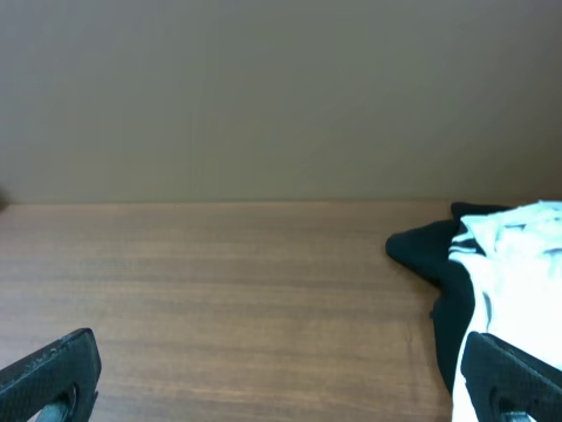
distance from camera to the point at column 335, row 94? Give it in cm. Close to 53.7 cm.
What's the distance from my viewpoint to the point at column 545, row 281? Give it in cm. Roughly 35.5 cm from the viewpoint.
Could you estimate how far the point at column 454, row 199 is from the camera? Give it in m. Estimated at 0.593 m.
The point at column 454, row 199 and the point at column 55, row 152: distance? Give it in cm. That's roughly 66.1 cm.
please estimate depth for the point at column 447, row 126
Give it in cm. About 53.8 cm from the camera.
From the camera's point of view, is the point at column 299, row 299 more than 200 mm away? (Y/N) Y
